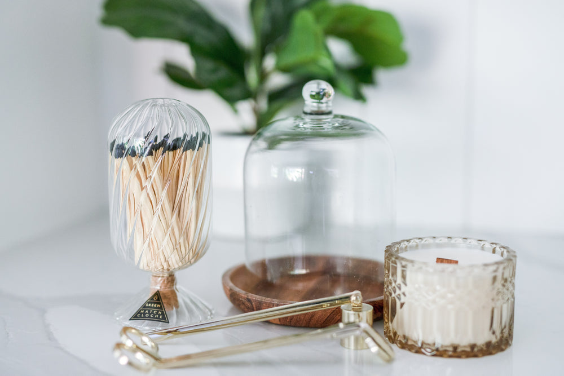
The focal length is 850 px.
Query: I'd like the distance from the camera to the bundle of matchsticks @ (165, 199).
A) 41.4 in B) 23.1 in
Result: B
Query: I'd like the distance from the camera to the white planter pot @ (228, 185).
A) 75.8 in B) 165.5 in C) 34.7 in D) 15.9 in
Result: C
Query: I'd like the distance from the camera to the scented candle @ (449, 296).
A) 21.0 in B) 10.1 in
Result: A
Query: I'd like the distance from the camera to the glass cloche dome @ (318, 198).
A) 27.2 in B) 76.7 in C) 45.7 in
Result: A
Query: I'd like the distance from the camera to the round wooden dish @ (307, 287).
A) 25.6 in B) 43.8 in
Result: A
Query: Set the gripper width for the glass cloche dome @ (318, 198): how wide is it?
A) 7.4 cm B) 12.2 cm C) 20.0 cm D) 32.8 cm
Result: B
